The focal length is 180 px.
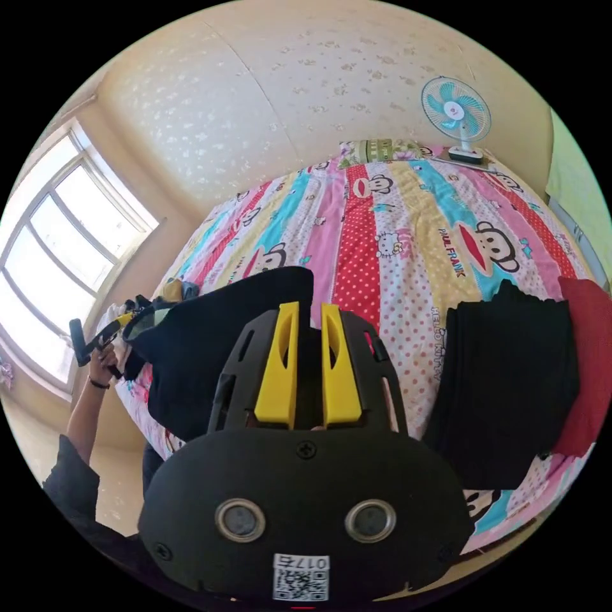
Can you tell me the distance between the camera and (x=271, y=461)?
41 mm

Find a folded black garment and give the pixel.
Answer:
(510,382)

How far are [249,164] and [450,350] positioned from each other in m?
1.545

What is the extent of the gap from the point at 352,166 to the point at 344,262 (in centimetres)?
75.1

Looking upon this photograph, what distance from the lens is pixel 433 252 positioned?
13.59 inches

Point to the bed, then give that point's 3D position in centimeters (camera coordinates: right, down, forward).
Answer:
(382, 224), at (21.3, -25.0, 44.1)

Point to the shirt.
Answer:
[210, 350]

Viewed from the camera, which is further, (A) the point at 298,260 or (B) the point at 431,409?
(A) the point at 298,260

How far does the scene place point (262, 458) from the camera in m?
0.041

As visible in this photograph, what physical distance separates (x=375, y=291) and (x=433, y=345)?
0.524 ft

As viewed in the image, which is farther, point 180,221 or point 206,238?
point 180,221

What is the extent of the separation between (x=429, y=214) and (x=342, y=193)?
1.271 feet

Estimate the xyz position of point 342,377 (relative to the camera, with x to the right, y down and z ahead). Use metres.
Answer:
(0.015, 0.027, 0.072)

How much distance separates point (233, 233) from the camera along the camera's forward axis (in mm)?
826

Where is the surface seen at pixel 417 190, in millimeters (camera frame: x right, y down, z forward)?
(395, -437, 481)

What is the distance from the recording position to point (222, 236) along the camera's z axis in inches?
34.29

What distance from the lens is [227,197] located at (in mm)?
1305

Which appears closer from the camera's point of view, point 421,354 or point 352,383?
point 352,383

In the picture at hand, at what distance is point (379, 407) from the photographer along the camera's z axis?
0.198 feet

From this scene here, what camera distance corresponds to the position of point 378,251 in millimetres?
403
